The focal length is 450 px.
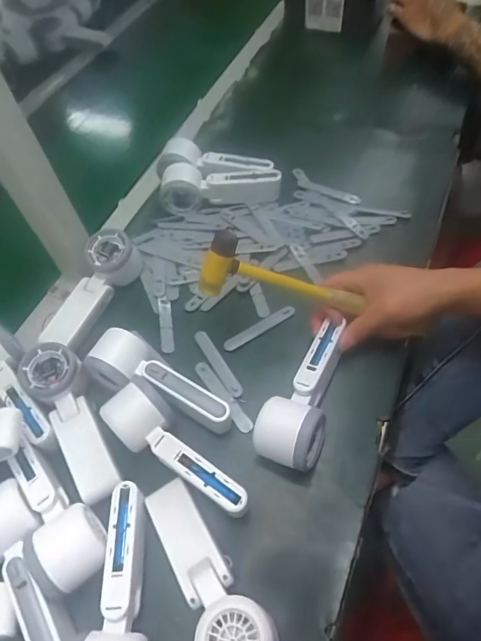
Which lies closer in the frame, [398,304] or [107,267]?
[398,304]

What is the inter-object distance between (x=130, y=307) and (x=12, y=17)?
785 millimetres

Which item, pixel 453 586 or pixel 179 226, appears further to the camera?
pixel 179 226

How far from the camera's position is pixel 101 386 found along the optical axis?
0.486 m

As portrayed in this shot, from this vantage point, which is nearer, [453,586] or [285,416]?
[285,416]

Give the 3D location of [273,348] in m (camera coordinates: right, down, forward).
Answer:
(0.039, 0.034, 0.539)

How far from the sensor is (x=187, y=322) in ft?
1.747

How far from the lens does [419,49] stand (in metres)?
0.793

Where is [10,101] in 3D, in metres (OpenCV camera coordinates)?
(-0.202, -0.192, 0.392)

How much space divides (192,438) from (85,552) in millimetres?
136

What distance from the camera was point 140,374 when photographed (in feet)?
1.511

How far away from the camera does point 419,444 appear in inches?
22.16

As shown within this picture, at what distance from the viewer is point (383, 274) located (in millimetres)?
448

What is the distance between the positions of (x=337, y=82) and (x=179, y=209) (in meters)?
0.441

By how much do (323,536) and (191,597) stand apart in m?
0.127

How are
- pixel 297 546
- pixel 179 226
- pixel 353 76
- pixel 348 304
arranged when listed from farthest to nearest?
pixel 353 76
pixel 179 226
pixel 348 304
pixel 297 546

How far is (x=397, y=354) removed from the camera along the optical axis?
1.613ft

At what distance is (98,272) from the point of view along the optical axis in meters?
0.541

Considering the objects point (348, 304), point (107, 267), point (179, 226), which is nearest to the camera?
point (348, 304)

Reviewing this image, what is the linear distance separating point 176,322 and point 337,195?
0.304 meters

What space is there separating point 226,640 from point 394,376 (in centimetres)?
29.8

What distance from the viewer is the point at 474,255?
94.3 centimetres

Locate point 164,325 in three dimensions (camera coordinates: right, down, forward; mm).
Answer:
(-91, 5, 532)
